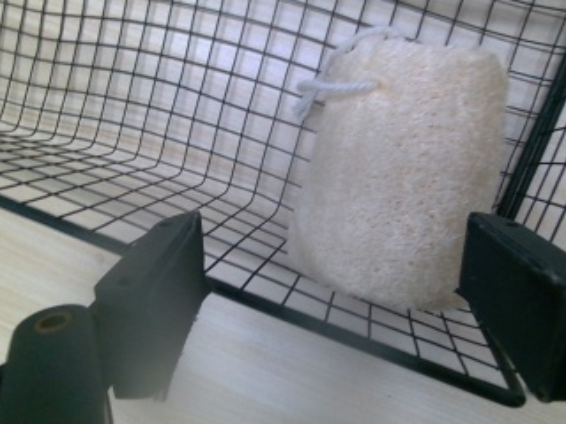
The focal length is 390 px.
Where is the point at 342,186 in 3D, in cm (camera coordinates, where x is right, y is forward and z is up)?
(1.8, 11.5, 0.8)

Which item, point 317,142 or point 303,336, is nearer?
point 317,142

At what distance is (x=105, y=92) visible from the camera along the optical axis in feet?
0.675

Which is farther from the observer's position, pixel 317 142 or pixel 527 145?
pixel 527 145

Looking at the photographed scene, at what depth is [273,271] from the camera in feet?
0.632

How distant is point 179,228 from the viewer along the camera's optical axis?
8.8 centimetres

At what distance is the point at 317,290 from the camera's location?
0.188 m

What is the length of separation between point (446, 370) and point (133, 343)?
76 millimetres

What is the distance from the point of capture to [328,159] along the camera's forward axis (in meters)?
0.119

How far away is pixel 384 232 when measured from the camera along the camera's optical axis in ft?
0.359

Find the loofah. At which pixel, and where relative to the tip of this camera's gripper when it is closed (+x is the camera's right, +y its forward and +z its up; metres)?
[402, 166], offset (0.021, -0.003, 0.019)

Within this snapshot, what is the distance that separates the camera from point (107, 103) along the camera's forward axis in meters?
0.206

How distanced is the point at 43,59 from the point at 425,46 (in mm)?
205

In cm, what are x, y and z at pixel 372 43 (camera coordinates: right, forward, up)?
(2.7, 11.4, 5.1)

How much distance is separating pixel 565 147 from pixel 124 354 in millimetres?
170

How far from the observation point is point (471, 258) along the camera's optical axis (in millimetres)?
88

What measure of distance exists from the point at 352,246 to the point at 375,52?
58 millimetres
